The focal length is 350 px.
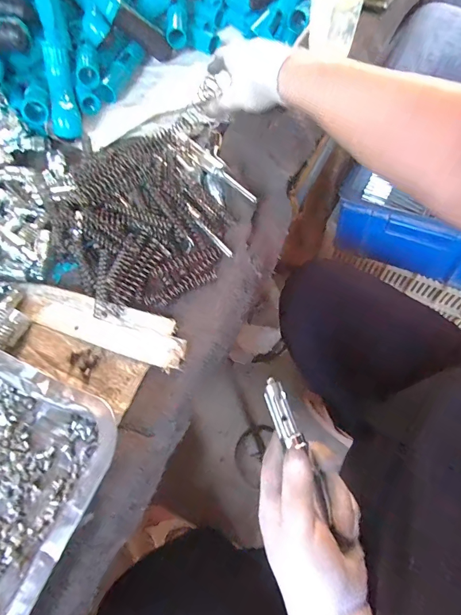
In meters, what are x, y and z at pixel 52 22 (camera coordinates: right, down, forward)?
(-0.254, -0.406, 0.498)

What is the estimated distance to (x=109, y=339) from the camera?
32.6 cm

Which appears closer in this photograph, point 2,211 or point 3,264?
point 3,264

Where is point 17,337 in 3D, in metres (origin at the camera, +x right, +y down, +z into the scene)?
(-0.200, 0.029, 0.330)

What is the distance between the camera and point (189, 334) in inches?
12.84

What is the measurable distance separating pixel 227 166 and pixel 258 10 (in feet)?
1.328

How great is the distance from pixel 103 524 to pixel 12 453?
0.295ft

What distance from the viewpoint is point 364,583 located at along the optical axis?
0.261 metres

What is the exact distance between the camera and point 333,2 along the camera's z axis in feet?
1.489

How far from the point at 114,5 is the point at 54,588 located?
0.692 meters

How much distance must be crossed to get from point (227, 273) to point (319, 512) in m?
0.220

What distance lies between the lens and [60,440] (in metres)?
0.273

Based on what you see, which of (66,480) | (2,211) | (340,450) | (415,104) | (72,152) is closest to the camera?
(66,480)

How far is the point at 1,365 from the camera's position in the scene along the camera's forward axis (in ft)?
0.947

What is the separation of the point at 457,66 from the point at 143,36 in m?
0.815

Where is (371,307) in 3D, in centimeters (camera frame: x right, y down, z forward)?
(21.0, 0.0, 52.7)

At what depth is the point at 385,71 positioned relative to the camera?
0.321m

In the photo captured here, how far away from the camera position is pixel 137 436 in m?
0.286

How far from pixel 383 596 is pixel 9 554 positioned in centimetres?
25.7

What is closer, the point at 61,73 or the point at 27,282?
the point at 27,282

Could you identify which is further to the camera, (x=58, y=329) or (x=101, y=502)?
(x=58, y=329)

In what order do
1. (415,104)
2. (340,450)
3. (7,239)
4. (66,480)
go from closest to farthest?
(66,480)
(415,104)
(7,239)
(340,450)

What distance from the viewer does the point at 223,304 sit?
0.339 meters
